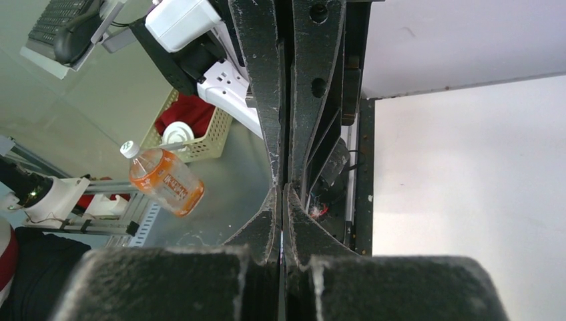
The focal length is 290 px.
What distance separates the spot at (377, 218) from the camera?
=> The distance from the camera to the spot at (377, 218) is 49.6 cm.
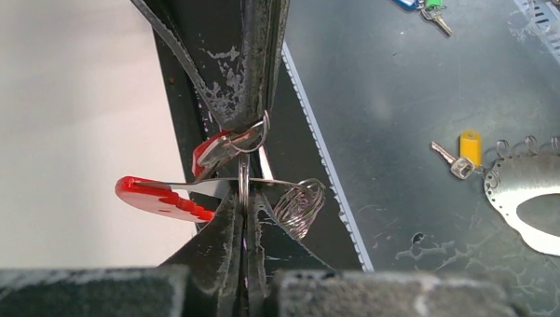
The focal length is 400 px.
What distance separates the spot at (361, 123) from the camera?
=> The distance from the camera to the spot at (361, 123) is 47.8 cm.
